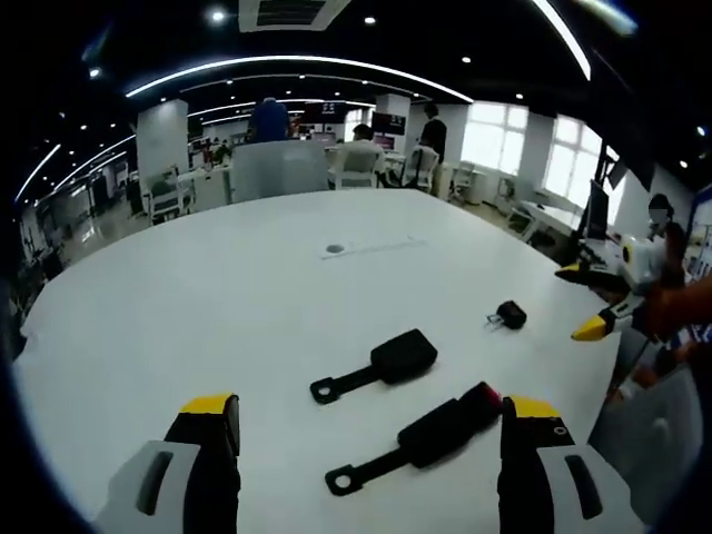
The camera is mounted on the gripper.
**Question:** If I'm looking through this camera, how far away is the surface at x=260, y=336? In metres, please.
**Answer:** The camera is 0.310 m from the surface at x=260, y=336.

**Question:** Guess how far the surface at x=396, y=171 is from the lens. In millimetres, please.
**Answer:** Somewhere near 3108 mm.

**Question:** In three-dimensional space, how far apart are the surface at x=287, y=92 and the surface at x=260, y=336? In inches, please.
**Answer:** roughly 265.9 in

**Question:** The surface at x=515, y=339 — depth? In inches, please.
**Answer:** Close to 13.2 in.

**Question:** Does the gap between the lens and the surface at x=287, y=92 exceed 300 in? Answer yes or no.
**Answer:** no

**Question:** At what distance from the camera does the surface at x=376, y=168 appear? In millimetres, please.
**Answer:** About 2508 mm from the camera.

